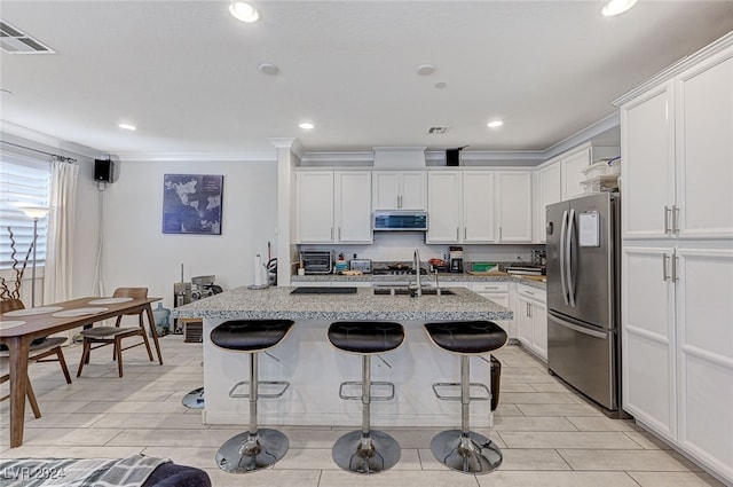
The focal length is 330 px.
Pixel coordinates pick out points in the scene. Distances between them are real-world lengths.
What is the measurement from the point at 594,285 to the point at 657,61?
1.69 meters

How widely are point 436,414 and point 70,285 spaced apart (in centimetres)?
479

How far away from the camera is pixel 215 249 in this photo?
16.1 ft

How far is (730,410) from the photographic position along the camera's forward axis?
168 cm

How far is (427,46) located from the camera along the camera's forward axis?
7.06 feet

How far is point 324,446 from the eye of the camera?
212 cm

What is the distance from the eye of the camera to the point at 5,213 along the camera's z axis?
369 cm

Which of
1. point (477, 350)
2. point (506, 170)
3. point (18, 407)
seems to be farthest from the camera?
point (506, 170)

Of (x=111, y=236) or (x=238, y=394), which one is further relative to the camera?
(x=111, y=236)

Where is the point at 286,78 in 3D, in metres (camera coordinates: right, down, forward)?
(-0.63, -1.30, 2.60)

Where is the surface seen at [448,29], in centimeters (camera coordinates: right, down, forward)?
(49, -129, 198)

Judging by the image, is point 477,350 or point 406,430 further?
point 406,430

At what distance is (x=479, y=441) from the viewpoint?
215 cm

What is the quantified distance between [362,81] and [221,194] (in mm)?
3127

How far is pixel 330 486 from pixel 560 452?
4.78 feet

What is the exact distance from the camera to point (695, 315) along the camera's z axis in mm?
1851

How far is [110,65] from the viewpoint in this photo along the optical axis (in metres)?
2.41

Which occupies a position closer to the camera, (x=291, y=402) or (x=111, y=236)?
(x=291, y=402)

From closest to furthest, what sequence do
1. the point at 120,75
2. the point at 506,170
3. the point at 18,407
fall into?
the point at 18,407, the point at 120,75, the point at 506,170

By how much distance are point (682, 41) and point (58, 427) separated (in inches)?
197

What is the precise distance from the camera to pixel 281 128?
12.4ft

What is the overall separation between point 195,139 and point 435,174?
3.15 meters

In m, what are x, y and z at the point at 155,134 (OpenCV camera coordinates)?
(-2.56, -1.32, 3.98)
